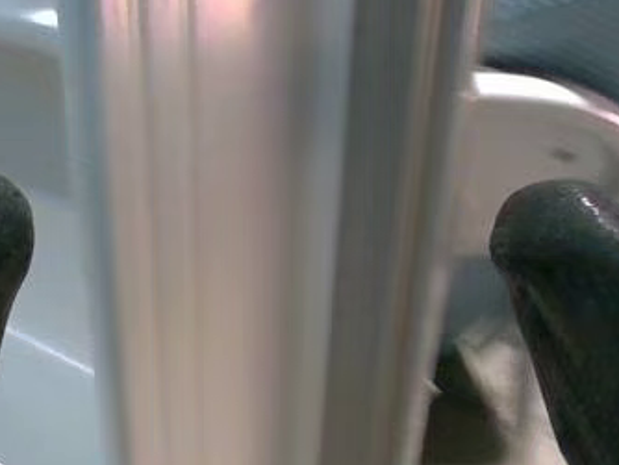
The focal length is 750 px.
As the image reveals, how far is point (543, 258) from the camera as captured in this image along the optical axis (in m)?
0.094

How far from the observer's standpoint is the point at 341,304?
222mm

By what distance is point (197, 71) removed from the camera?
0.161 meters

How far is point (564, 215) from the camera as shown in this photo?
9.5cm

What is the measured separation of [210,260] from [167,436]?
5.5cm

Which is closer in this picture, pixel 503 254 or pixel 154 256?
pixel 503 254

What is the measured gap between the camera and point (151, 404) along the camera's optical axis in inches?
7.80

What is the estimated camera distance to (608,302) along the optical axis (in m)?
0.081

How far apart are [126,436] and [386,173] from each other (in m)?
0.099

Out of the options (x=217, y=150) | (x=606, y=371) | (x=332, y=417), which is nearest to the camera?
(x=606, y=371)

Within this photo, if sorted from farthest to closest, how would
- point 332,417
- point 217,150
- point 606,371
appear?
point 332,417 → point 217,150 → point 606,371

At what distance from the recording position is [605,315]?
0.082 metres

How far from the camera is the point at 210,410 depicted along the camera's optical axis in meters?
0.212

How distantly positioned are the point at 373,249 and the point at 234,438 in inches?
2.73

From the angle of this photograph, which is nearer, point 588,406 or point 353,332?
point 588,406

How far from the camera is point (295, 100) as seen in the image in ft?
0.597

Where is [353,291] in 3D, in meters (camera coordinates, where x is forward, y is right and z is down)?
(0.220, 0.012, 0.017)

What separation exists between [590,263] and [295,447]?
176 mm

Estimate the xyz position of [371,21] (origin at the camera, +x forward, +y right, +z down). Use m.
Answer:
(0.176, 0.014, -0.050)

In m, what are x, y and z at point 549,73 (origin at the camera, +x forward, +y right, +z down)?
(0.467, 0.144, -0.098)

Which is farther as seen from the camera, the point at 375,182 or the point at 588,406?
the point at 375,182

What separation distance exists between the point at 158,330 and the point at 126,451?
39mm

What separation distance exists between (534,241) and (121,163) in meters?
0.095
